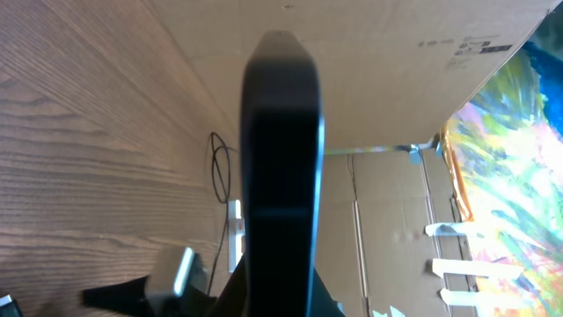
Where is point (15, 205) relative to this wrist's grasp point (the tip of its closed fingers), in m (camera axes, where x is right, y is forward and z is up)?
(-0.217, 0.136, -0.004)

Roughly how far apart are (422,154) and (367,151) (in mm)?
240

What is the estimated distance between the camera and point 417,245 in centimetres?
115.6

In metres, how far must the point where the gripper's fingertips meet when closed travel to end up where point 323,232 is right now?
1.150

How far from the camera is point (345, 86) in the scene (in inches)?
31.46

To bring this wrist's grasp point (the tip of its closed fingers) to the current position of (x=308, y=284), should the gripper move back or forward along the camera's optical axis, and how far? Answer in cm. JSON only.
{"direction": "back", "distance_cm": 3.1}

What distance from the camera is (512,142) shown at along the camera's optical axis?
1241 mm

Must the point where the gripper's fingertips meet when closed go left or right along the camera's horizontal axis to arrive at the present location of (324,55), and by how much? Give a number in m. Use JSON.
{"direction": "right", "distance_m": 0.099}

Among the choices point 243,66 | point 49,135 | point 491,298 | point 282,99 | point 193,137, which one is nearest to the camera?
point 282,99

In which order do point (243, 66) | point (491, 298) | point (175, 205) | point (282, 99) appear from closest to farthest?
1. point (282, 99)
2. point (175, 205)
3. point (243, 66)
4. point (491, 298)

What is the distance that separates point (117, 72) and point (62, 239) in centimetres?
21.8

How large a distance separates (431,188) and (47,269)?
1.278 m

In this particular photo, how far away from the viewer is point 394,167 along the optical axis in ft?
4.105

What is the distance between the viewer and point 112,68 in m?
0.363

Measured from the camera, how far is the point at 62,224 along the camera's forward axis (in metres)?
0.272

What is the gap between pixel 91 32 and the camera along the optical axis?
330mm

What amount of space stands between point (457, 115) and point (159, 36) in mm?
1288

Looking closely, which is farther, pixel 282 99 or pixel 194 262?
pixel 194 262

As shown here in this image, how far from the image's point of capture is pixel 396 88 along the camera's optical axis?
2.673 feet

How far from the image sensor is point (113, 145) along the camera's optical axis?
356 mm

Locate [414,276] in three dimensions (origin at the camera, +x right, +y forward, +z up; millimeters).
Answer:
(524, 1124, -466)

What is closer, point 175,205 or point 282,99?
point 282,99

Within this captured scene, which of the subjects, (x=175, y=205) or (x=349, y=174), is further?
(x=349, y=174)

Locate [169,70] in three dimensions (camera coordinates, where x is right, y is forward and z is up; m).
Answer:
(-0.208, 0.525, 0.162)

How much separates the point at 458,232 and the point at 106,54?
130.7 centimetres

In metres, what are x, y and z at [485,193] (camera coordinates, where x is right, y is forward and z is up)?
(0.852, 1.190, -0.144)

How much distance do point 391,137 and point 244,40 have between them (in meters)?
0.794
